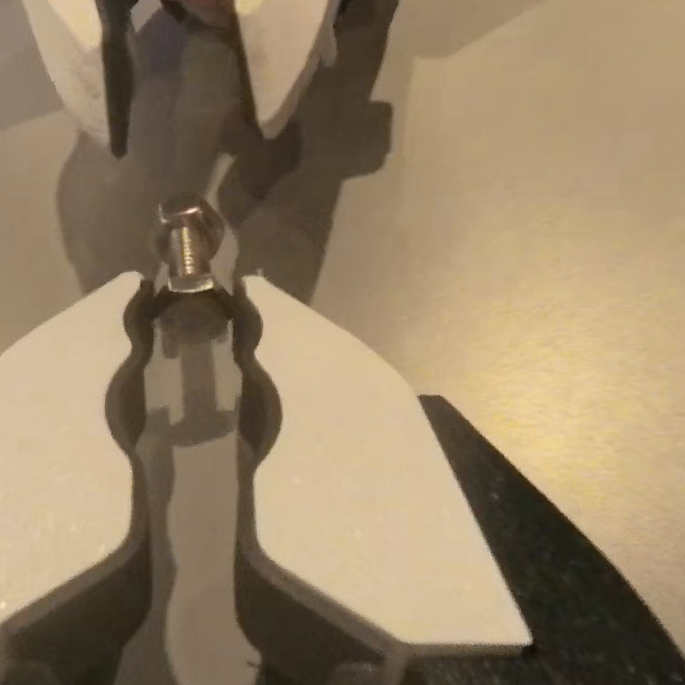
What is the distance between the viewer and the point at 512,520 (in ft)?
0.273

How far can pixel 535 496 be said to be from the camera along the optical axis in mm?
87

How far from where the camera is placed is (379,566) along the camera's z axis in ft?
0.242

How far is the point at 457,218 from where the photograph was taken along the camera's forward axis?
0.188 meters

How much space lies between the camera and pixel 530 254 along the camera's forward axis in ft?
0.592

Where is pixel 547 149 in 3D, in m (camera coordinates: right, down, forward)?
(0.052, -0.054, 0.196)

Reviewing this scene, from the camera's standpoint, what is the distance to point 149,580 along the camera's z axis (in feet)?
0.255

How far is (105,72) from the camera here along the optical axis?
12.2 cm

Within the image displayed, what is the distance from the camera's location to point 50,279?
0.192m

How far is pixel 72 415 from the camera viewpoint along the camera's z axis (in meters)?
0.084
